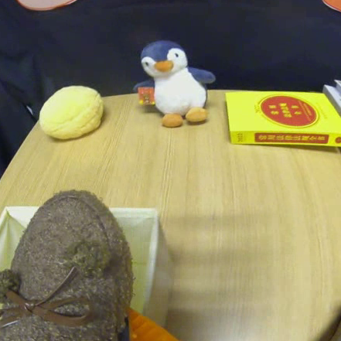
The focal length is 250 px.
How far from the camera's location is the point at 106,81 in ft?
2.672

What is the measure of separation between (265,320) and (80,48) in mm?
921

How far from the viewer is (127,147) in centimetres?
55.4

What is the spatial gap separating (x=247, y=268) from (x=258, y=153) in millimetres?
268

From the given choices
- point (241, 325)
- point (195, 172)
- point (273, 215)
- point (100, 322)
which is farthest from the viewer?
point (195, 172)

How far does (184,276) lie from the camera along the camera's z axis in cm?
33.5

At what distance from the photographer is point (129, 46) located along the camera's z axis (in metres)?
0.687

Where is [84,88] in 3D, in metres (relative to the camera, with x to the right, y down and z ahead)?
(-0.203, -0.247, 0.591)

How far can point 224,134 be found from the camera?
549mm

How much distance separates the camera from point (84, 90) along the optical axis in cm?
57.9

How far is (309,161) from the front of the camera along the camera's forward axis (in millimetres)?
474

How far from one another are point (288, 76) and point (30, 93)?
0.928 metres

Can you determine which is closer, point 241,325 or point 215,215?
point 241,325

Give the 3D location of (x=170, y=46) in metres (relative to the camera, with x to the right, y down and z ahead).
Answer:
(0.016, -0.312, 0.498)

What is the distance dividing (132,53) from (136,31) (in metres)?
0.092

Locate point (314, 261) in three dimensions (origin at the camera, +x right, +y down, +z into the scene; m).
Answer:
(0.236, 0.146, 0.329)

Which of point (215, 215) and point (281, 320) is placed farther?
point (215, 215)

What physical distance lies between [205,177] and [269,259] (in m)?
0.204

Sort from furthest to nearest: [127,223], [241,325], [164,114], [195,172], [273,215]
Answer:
1. [164,114]
2. [195,172]
3. [273,215]
4. [241,325]
5. [127,223]

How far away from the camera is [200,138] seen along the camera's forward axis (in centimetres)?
54.8

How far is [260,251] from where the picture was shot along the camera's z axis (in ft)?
1.158

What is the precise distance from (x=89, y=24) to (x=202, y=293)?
830 millimetres

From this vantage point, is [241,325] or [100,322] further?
[241,325]
